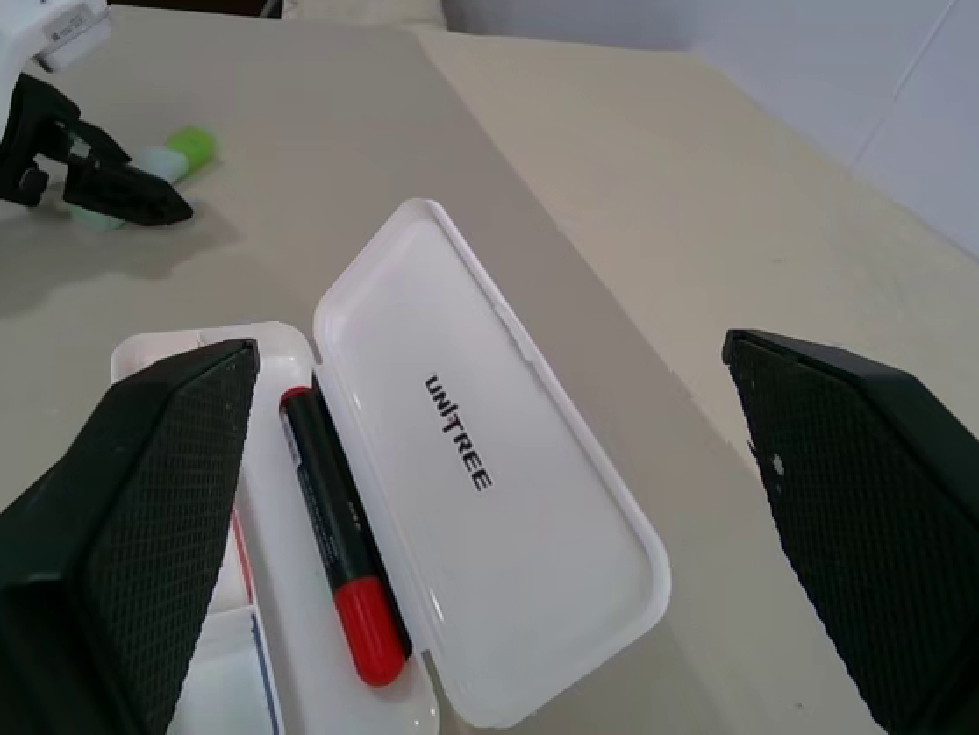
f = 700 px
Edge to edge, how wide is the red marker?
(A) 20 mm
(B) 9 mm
A
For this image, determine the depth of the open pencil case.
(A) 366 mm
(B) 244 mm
B
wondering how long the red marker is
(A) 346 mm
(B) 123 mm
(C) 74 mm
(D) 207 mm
B
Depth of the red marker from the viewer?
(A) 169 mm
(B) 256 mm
B
